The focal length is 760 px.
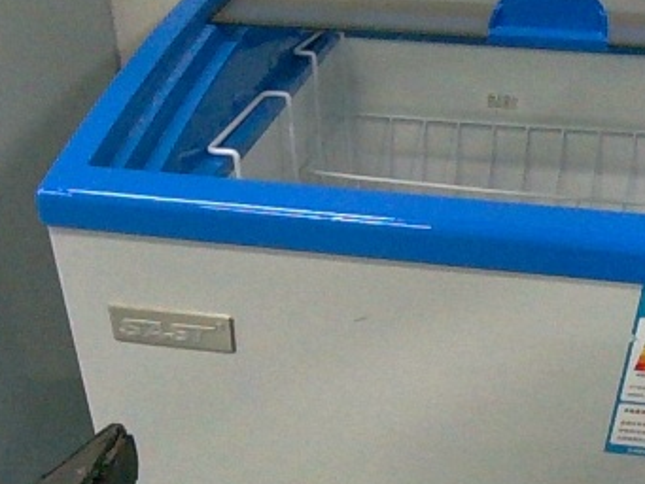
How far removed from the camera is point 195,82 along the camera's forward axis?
53.1 centimetres

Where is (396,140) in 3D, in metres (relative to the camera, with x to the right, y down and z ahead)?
(0.087, -0.117, 0.888)

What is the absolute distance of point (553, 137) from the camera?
848 mm

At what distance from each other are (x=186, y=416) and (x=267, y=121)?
0.817ft

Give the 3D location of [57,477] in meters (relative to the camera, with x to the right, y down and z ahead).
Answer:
(-0.030, 0.027, 0.085)

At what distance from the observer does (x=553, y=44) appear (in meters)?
0.511

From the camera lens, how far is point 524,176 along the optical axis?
873 mm

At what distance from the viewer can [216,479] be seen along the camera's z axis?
1.537 ft

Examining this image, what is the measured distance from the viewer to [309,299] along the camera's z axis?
1.301 feet

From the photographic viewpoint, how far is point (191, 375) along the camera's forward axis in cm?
43.7

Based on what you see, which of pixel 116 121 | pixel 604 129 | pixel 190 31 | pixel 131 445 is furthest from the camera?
pixel 604 129

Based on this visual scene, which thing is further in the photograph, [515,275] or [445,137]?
[445,137]

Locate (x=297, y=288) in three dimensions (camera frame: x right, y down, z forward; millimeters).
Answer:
(-12, 25, 394)

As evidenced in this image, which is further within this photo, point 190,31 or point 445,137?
point 445,137

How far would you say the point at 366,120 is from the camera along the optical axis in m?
0.884

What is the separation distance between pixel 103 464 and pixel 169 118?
0.423 meters

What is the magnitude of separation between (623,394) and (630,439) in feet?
0.103

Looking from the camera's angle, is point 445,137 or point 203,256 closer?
point 203,256

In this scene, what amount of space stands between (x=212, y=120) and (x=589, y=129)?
0.477 metres

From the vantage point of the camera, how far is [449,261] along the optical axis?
0.365 m

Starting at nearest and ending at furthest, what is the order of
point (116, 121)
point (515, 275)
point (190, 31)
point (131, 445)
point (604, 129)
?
point (131, 445) < point (515, 275) < point (116, 121) < point (190, 31) < point (604, 129)

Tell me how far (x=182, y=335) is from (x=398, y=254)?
0.136 meters

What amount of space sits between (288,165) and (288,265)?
27.2 cm
